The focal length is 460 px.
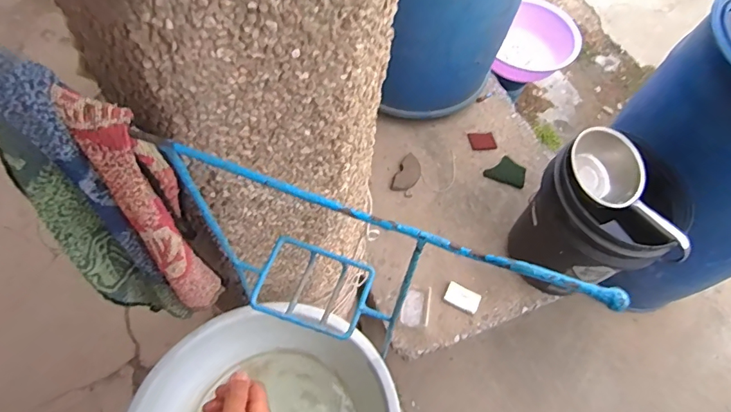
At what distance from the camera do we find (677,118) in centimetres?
102.8

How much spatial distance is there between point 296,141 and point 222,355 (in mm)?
400

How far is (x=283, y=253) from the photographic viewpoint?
0.687 metres

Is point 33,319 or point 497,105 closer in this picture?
point 33,319

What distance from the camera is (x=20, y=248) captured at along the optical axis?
1.350 m

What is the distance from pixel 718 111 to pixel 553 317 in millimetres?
824

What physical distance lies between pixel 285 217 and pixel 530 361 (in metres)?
1.105

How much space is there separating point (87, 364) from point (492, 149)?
1.246 meters

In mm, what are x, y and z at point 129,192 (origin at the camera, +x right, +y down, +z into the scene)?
(-189, -12, 388)

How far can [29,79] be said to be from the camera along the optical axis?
1.044 feet

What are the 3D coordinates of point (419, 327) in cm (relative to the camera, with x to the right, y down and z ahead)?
(13.5, 29.6, 111.1)

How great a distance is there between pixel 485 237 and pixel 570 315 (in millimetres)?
548

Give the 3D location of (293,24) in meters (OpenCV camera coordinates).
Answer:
(-0.055, -0.141, 0.358)

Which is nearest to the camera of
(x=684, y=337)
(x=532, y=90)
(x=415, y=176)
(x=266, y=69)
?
(x=266, y=69)

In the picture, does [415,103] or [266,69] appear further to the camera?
[415,103]

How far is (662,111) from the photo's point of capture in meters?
1.057

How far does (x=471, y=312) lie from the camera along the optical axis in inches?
44.92

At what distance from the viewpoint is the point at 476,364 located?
4.585ft

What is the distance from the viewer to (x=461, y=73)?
1259 millimetres

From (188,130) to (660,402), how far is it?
1.547 m

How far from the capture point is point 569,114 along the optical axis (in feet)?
6.388

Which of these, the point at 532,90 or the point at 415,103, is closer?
the point at 415,103

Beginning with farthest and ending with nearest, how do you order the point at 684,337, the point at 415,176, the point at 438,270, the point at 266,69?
the point at 684,337
the point at 415,176
the point at 438,270
the point at 266,69
